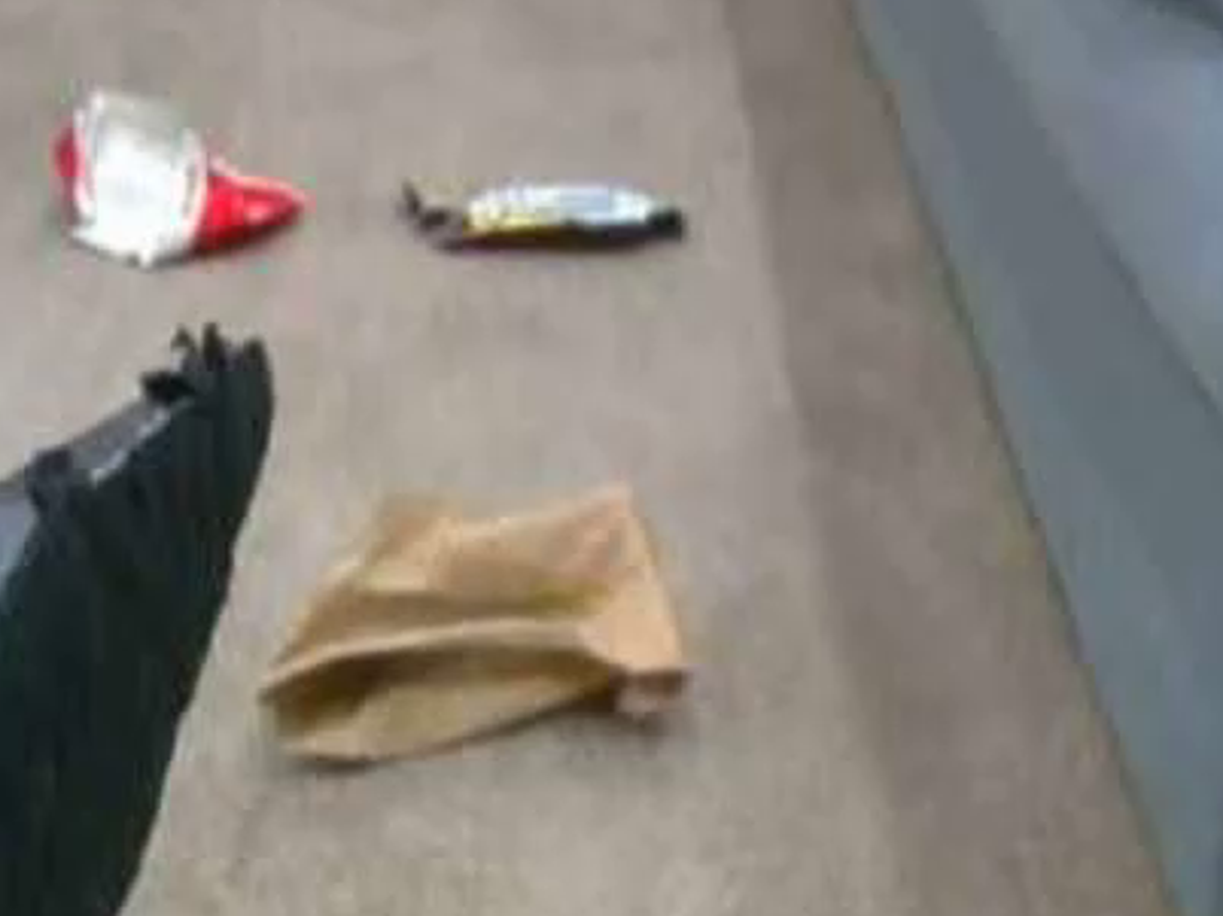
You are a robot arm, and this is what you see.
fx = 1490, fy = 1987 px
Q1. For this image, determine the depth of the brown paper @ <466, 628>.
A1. Estimated at 67.0 cm.

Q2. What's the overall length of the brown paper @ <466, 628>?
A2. It's 17.0 cm long.

